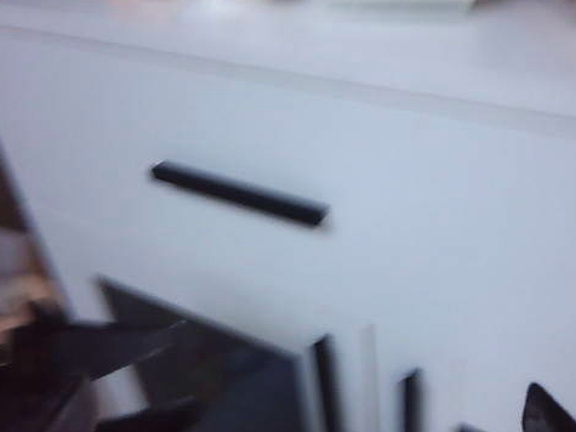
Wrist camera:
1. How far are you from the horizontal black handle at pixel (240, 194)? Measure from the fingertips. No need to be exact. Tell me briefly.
Around 301 millimetres to the horizontal black handle at pixel (240, 194).
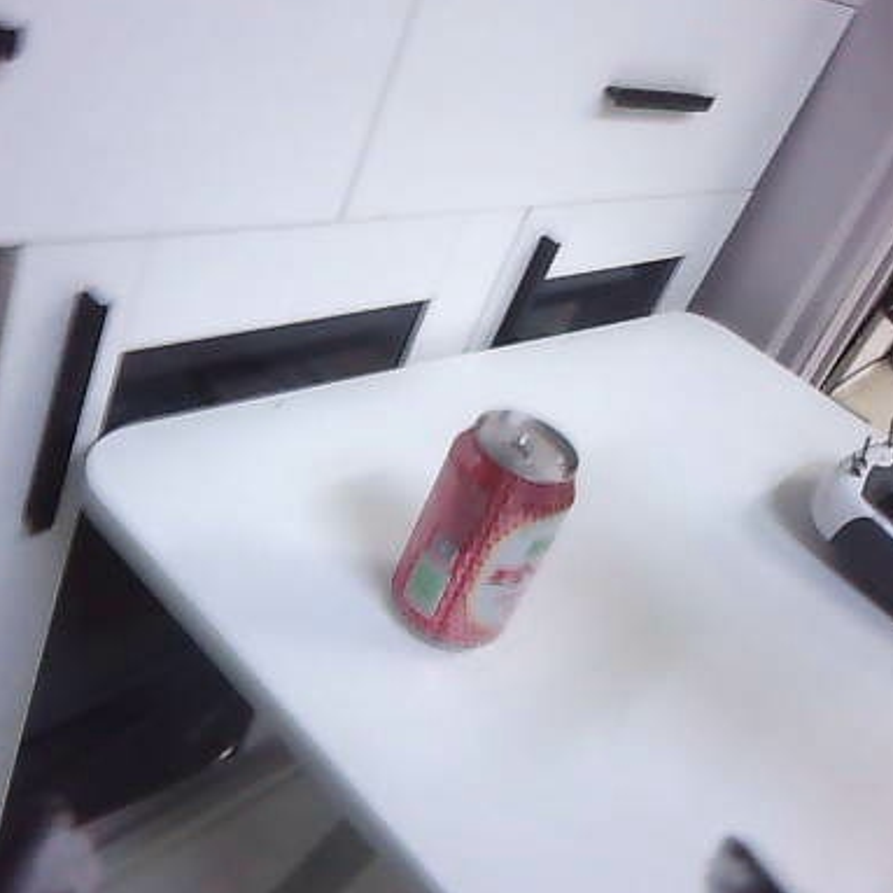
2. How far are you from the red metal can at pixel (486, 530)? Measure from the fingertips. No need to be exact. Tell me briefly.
Around 393 millimetres to the red metal can at pixel (486, 530).
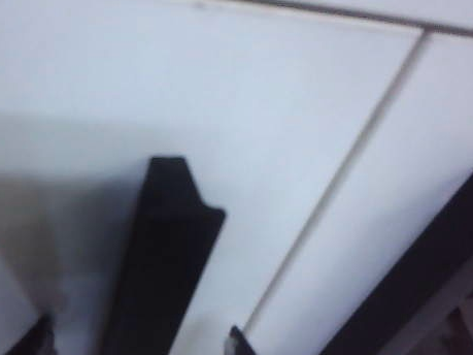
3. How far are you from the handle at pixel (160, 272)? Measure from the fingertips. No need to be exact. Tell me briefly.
Around 23 millimetres to the handle at pixel (160, 272).
